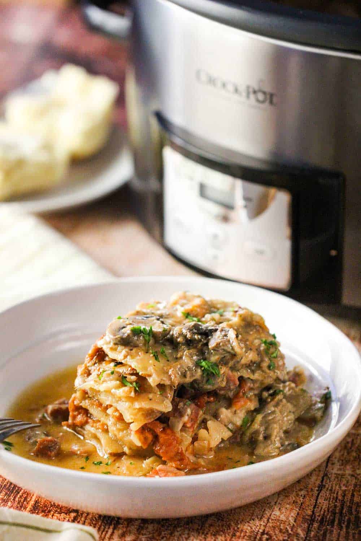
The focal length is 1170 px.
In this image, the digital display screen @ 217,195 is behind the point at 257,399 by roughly 14.4 cm.
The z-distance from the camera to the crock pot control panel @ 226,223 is 88.4 cm.
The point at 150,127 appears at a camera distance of 93.9 cm.
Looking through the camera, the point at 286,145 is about 83.5 cm away.
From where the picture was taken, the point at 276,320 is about 82.2 cm away.
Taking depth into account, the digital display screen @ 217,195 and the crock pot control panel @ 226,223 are 2.2 cm apart.
